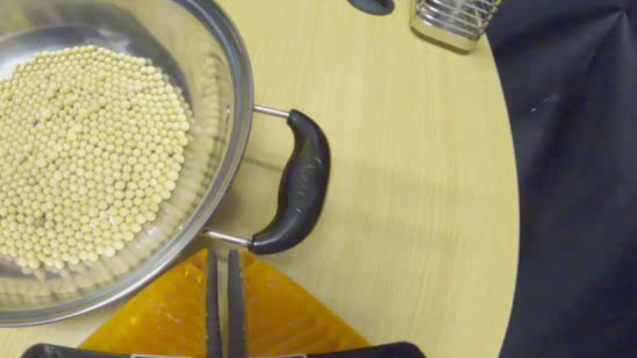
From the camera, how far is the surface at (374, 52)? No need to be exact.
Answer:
About 33 cm.
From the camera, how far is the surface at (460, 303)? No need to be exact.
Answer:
About 23 cm.
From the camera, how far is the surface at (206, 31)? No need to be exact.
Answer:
About 20 cm.
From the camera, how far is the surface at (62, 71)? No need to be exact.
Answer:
About 22 cm.
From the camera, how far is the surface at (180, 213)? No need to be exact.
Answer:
About 20 cm.
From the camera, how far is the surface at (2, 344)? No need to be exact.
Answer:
About 15 cm.
